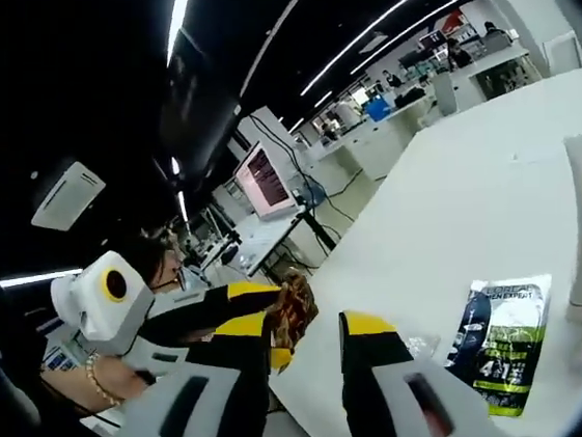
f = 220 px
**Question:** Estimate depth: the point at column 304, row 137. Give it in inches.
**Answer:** Approximately 216.3 in

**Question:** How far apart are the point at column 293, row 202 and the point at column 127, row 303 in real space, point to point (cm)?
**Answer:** Approximately 54.9 cm

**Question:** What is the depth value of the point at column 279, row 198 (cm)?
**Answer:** Approximately 70.3 cm

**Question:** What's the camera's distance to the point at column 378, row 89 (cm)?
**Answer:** Approximately 484.9 cm

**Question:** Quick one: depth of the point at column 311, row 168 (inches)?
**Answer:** Approximately 146.6 in

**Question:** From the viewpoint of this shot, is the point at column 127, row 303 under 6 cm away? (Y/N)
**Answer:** N

